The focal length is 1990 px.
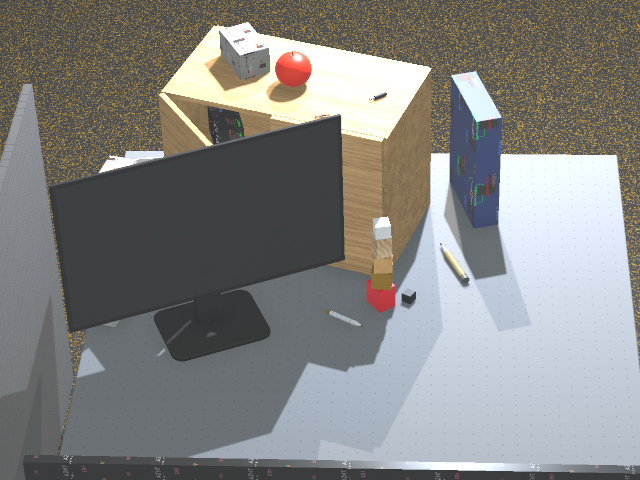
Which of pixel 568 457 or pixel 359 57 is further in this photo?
pixel 359 57

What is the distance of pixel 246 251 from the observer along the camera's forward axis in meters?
4.175

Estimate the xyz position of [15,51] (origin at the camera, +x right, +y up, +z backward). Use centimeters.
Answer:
(-99.6, 61.6, -652.0)

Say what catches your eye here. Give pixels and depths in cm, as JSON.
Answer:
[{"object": "monitor", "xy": [201, 234], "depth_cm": 410.3}, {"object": "block", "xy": [381, 297], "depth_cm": 426.3}]

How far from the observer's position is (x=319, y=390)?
4.103 meters

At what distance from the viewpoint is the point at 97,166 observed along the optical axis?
6.010 metres

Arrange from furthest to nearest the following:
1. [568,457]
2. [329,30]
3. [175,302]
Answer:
[329,30] > [175,302] > [568,457]

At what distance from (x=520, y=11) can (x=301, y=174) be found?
8.824ft

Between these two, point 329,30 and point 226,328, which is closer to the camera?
point 226,328

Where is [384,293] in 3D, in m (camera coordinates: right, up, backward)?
(0.138, -0.114, -4.262)

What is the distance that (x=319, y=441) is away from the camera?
398.6 cm

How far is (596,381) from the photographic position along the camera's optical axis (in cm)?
410.1

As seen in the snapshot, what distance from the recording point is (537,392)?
160.63 inches

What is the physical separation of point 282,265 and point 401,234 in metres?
0.323

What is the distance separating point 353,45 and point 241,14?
424 mm

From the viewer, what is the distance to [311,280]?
438.1 centimetres

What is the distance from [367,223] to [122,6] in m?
2.650

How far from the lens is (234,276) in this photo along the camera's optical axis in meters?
4.203
